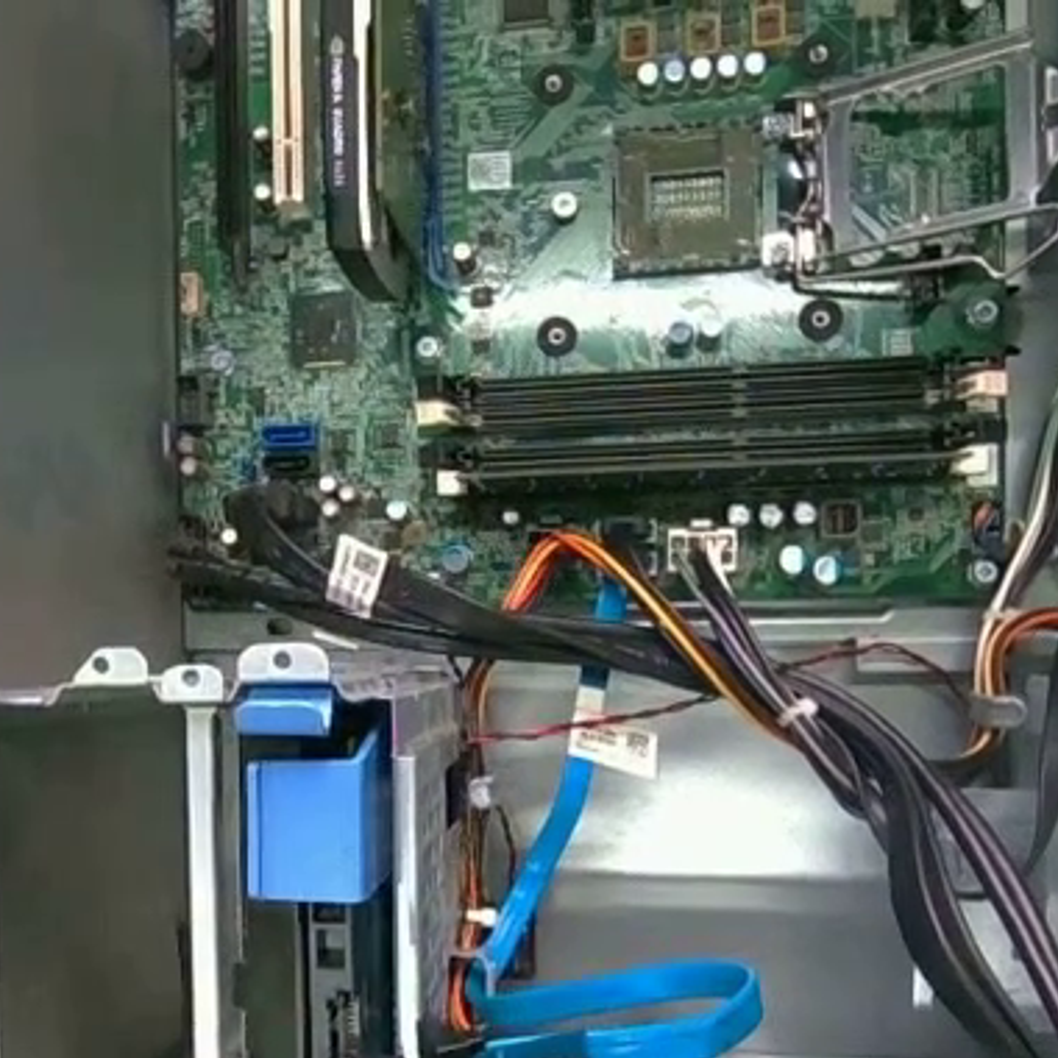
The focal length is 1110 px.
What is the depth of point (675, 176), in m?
0.322
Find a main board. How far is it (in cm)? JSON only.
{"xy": [616, 265], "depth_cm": 32.6}
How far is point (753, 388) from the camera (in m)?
0.316
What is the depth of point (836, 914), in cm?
33.9
